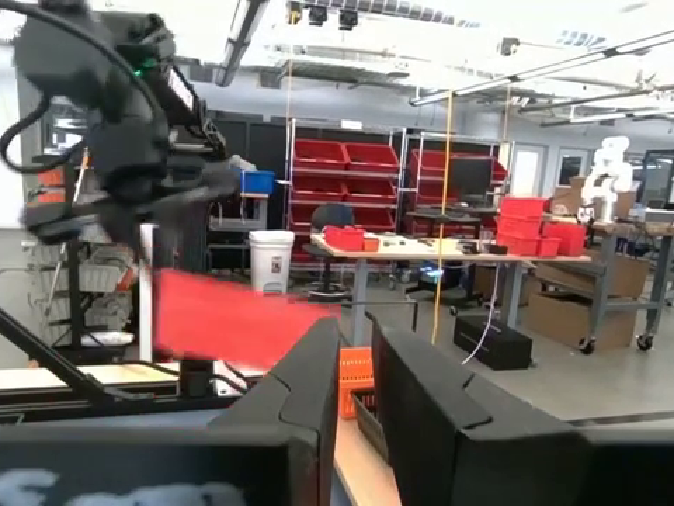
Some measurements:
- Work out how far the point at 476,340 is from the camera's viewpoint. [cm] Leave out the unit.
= 298.3
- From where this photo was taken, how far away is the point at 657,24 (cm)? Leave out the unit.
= 389.4
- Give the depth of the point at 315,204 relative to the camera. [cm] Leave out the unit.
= 377.1
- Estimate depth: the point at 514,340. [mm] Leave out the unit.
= 2836
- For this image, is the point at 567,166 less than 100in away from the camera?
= no
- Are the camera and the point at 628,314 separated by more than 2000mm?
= yes
